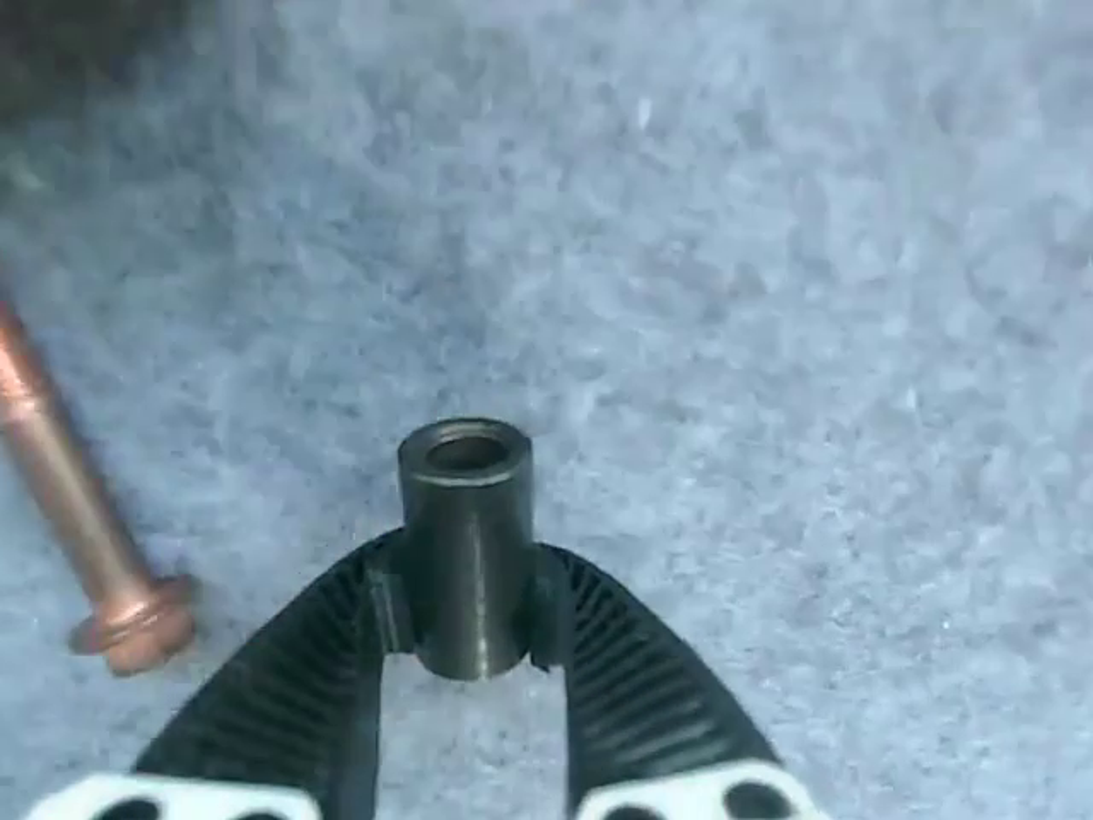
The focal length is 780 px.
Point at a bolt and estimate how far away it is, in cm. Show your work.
Pixel: (70, 515)
Edge pixels: (38, 353), (151, 666)
Apparent size = sqrt((151 - 38)^2 + (666 - 353)^2) = 333 px
Actual size ≈ 5.2 cm
Distance from the camera = focal length * actual size / apparent size = 780 * 5.2 / 333 = 12.2 cm
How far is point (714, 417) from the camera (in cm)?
12.5
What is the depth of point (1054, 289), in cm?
11.8
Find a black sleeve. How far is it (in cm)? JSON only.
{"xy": [467, 547], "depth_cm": 10.2}
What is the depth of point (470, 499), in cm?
9.9
